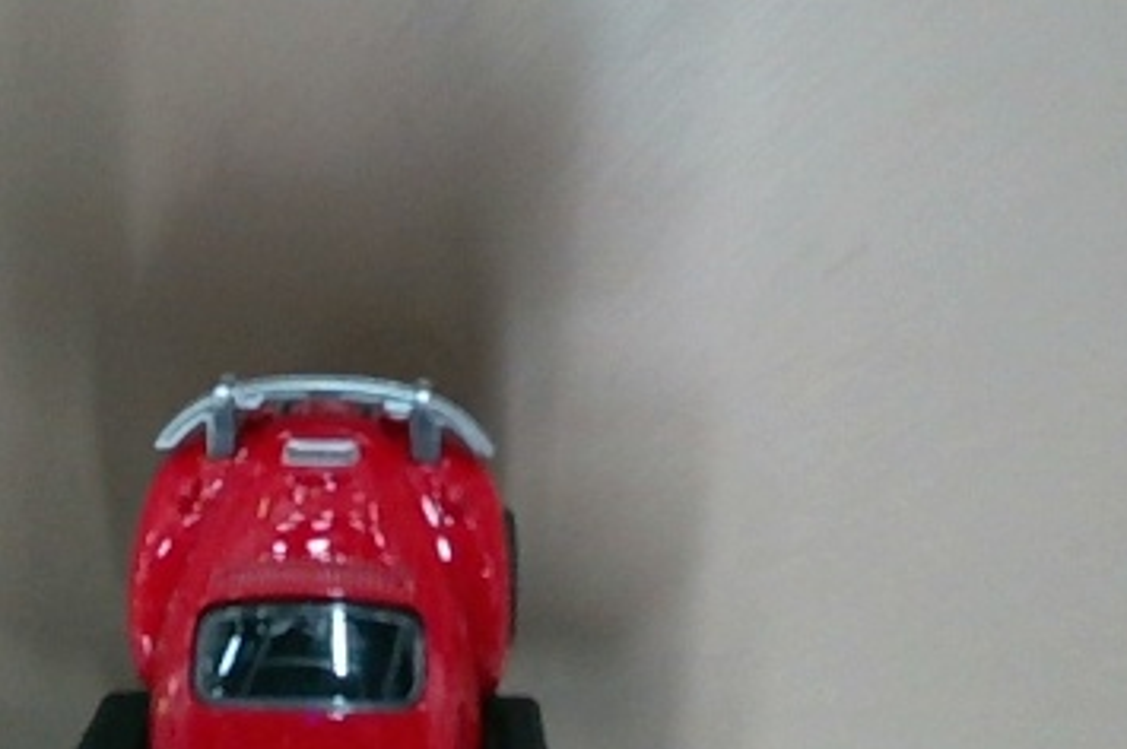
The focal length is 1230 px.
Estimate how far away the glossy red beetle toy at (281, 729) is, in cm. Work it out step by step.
Real span ~ 3.8 cm
Opposite edges: (150, 729), (484, 729)
Apparent span = 484 - 150 = 334 px
Depth = focal length * real span / apparent span = 1230 * 3.8 / 334 = 14.0 cm
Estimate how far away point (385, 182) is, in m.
0.169
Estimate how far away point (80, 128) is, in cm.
16.6
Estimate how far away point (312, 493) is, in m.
0.143
